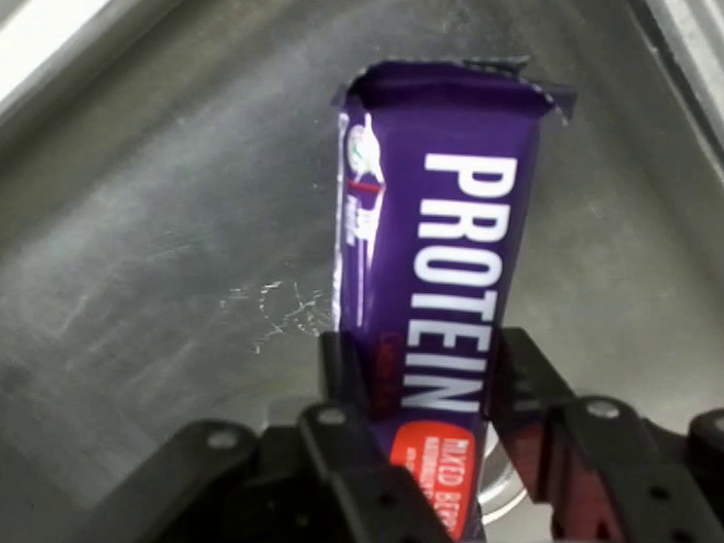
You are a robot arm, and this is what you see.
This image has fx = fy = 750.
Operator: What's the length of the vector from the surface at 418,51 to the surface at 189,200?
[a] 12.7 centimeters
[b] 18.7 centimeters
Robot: a
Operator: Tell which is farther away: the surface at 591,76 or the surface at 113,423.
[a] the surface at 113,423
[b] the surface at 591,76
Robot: a
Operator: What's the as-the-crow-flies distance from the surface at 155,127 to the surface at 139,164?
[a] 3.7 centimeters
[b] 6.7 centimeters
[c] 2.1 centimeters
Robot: c
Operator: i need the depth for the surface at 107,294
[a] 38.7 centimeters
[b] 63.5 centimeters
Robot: a
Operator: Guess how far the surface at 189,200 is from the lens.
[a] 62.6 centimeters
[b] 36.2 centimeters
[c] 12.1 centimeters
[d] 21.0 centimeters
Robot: b
